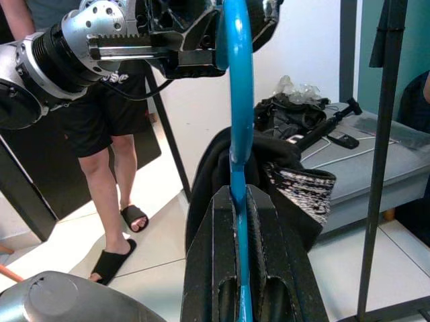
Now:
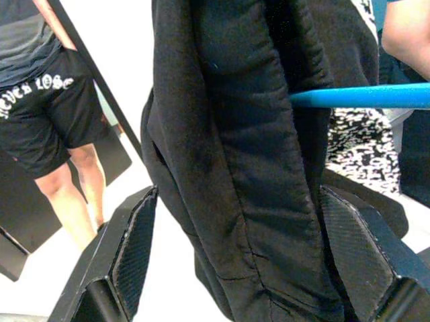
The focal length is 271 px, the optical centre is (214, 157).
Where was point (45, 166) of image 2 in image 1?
[89, 147]
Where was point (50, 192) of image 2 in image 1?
[89, 171]
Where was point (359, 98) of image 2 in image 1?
moved
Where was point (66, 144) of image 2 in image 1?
[111, 131]
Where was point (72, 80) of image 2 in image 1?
[127, 76]
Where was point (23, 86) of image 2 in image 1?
hidden
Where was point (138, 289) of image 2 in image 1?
on the gripper
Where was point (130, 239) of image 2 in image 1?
on the gripper
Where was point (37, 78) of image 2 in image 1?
hidden
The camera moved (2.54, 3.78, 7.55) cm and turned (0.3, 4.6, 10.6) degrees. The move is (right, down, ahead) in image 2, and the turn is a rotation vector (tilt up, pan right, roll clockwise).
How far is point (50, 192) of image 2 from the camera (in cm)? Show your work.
In image 1: (89, 171)
Lens distortion: small
With the camera's turn undone = (89, 171) rotated by (-0.3, -4.6, -10.6) degrees = (67, 199)
Parallax in x = 67 - 50 = 17 px
Pixels from centre = 67 - 214 = -147 px
Depth = (focal length * move right - pixels from centre * move ahead) / parallax = (271 * 2.54 - (-147) * 7.55) / 17 = (688.34 - (-1109.85)) / 17 = 1798.19 / 17 = 105.8 cm
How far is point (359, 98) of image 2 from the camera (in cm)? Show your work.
In image 1: it moved, so can't triangulate
Estimated depth ~ 8.6 cm
